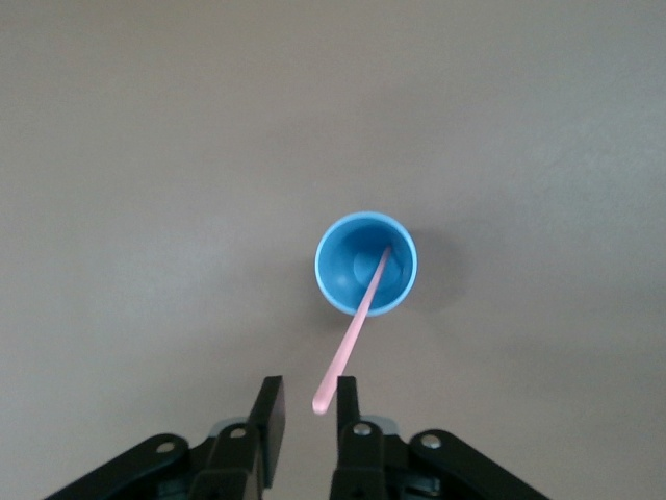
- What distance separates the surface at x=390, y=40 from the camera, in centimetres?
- 41 centimetres.
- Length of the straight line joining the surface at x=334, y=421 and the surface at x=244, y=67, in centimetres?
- 38 centimetres.
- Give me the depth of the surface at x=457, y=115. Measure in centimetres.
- 39 centimetres.
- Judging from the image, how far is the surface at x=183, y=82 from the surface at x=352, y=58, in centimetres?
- 19 centimetres.
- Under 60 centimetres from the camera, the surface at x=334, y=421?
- Yes.
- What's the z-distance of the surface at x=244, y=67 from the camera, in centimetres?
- 44 centimetres.
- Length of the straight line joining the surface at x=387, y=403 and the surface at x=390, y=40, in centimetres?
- 37 centimetres.
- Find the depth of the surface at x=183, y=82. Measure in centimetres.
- 45 centimetres.
